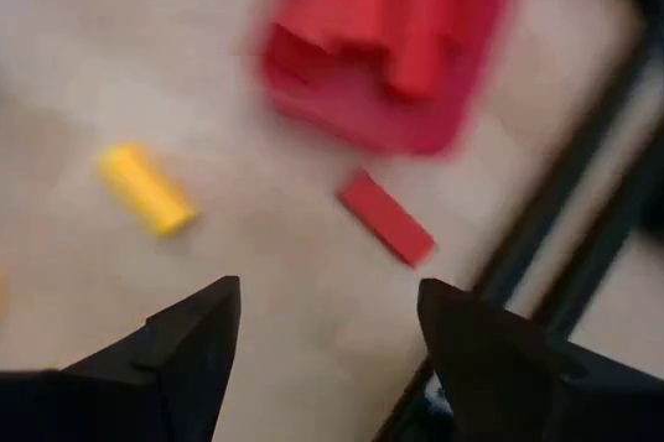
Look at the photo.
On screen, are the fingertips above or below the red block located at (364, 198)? Below.
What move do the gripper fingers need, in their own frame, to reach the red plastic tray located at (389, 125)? Right: 5 cm, up: 2 cm, forward: 17 cm.
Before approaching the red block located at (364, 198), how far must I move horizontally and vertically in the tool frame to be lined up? Right: 4 cm, down: 3 cm.
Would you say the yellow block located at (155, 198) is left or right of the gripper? Left.
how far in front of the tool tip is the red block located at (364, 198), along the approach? Around 17 cm.
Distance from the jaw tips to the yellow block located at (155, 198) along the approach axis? Around 14 cm.
